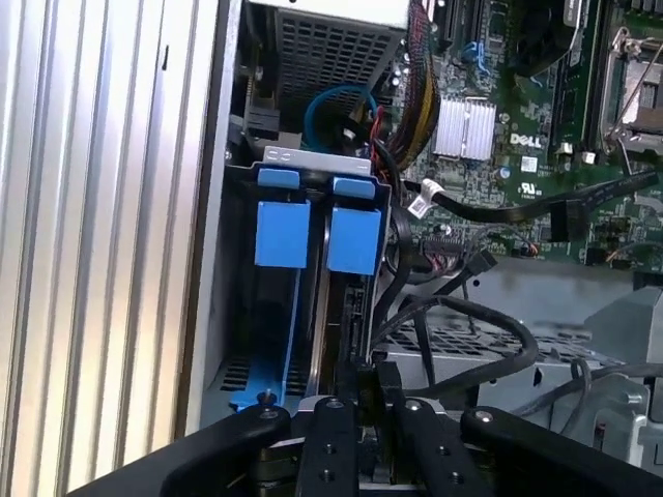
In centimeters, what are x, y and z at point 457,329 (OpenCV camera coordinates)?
(9.9, 6.1, 32.2)

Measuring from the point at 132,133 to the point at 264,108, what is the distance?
0.161 meters

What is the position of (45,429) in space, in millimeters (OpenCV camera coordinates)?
(-213, 131, 300)

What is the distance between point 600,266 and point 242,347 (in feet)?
0.949

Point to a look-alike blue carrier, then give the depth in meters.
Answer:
(282,233), 0.165 meters

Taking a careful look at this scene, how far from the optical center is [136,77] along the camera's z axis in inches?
11.78

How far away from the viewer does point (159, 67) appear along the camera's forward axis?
0.989 feet

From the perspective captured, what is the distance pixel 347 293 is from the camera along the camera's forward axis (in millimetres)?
175

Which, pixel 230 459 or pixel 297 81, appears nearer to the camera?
pixel 230 459

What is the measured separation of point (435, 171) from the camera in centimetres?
30.9

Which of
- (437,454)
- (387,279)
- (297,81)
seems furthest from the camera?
(387,279)

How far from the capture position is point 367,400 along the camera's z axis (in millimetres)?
147

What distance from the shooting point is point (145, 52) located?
0.983ft

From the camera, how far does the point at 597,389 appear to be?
21.0 cm

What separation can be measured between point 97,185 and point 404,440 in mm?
289

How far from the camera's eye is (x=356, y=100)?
228 mm

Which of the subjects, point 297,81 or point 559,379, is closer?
point 297,81

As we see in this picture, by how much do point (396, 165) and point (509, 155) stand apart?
0.137m

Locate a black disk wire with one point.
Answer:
(518, 353)
